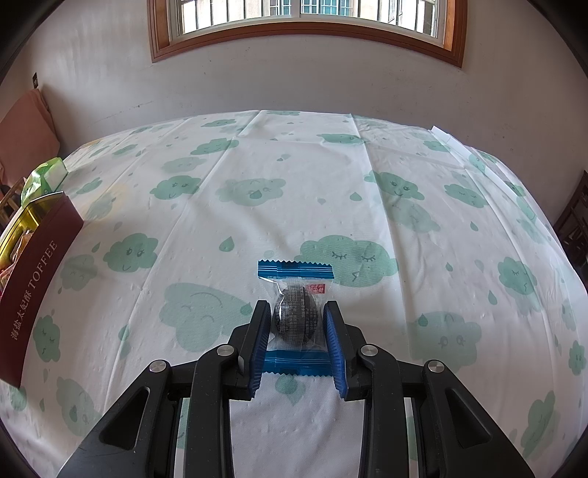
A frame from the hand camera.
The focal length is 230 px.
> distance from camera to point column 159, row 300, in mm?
134 millimeters
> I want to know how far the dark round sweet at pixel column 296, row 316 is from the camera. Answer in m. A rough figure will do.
0.11 meters
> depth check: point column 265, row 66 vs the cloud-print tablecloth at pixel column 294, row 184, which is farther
point column 265, row 66
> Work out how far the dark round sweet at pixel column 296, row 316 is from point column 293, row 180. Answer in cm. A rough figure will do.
15 centimeters
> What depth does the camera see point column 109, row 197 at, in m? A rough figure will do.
0.22 meters
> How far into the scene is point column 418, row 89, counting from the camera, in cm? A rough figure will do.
73 centimeters
